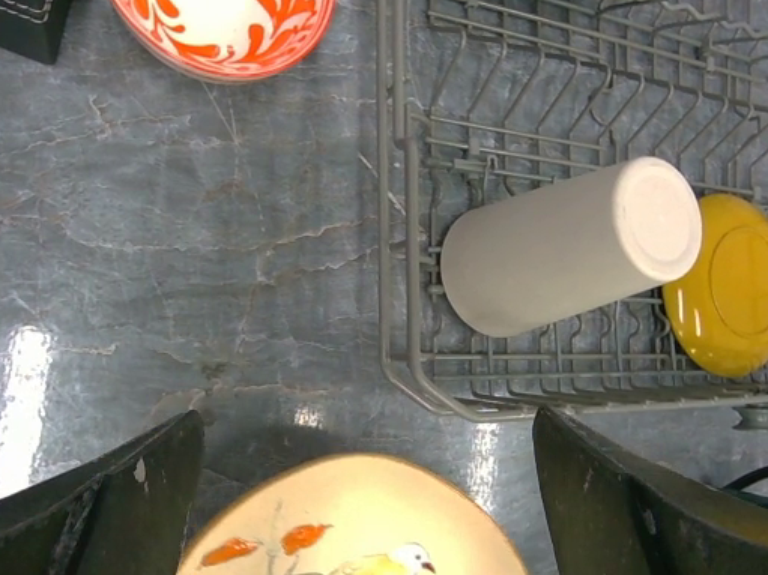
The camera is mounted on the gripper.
If I poke the cup on its left side, will it slide toward the centre of the photo? Return JSON.
Answer:
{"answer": "no"}
Scanning the image from left to right, would you reach the cup after or before the gripper? Return JSON.
Answer:
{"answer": "after"}
If a pan meant to centre the yellow plate at (731, 305) went the wrong way, which edge of the view would the yellow plate at (731, 305) drift toward, right or left? Return JSON.
Answer:
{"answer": "right"}
